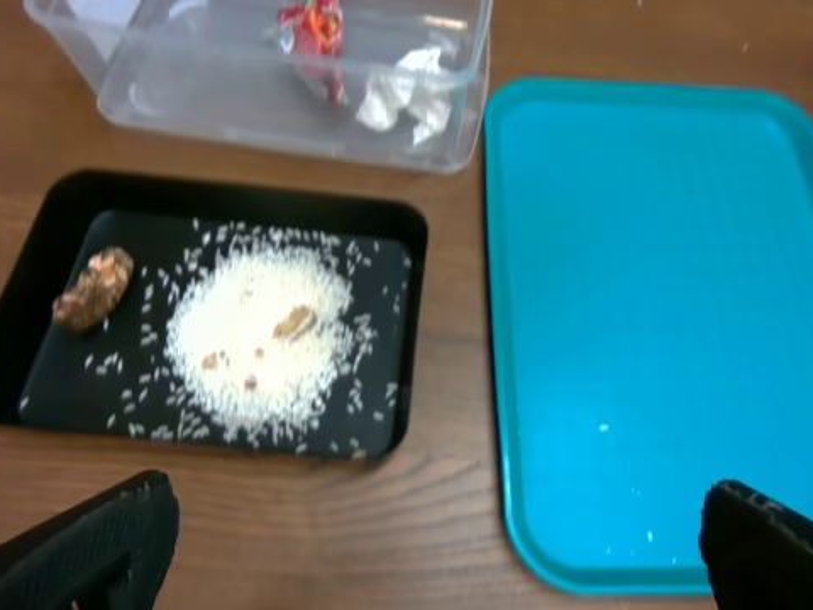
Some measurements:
Question: How far is the small brown scrap @ (88, 302) displaced sideways from the gripper fingers, in inches?
Answer: Close to 9 inches left.

Question: how far forward must the claw go to be level with the small brown scrap @ (88, 302)
In inches, please.
Answer: I'd say 10 inches.

Question: I need to line up with the black tray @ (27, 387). How far sideways, in inches?
Answer: My estimate is 11 inches left.

